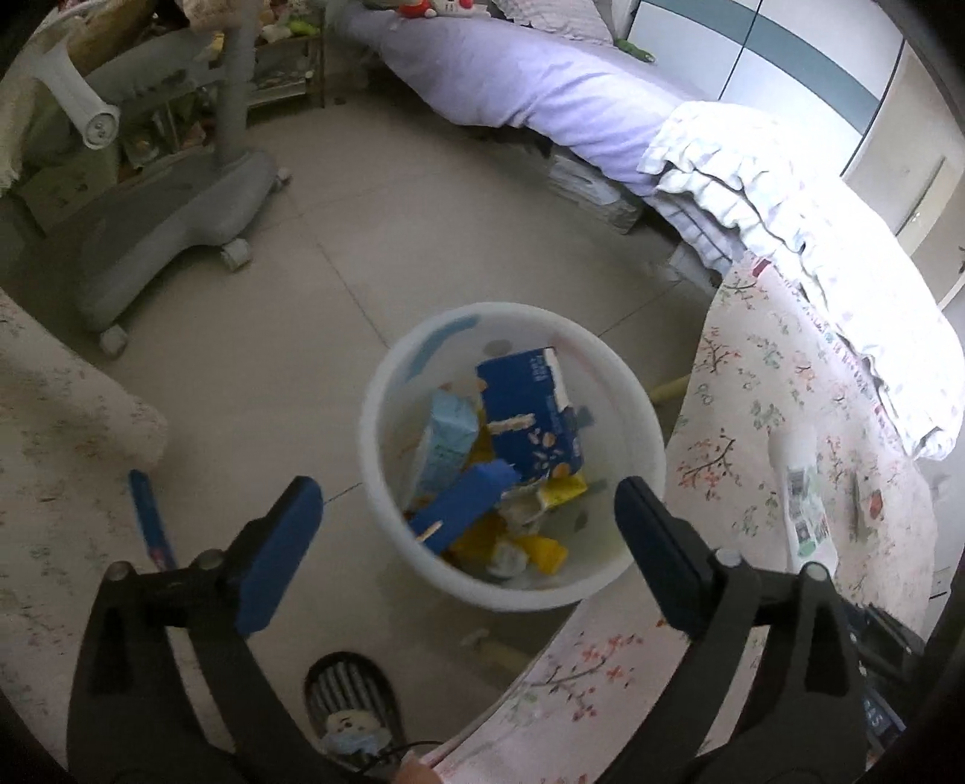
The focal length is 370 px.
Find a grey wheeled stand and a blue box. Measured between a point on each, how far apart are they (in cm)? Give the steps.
Grey wheeled stand: pixel (181, 199), depth: about 53.1 cm
Blue box: pixel (465, 510), depth: about 17.5 cm
Gap in the image plane: about 73.8 cm
Depth gap = 53.1 - 17.5 = 35.6 cm
Straight-line distance = sqrt(gap in the image plane^2 + depth gap^2) = sqrt(73.8^2 + 35.6^2) = 81.9 cm
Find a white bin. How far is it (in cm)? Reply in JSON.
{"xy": [377, 423], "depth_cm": 18.2}
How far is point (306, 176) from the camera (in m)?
0.783
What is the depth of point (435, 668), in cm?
35.4
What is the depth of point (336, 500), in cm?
44.6
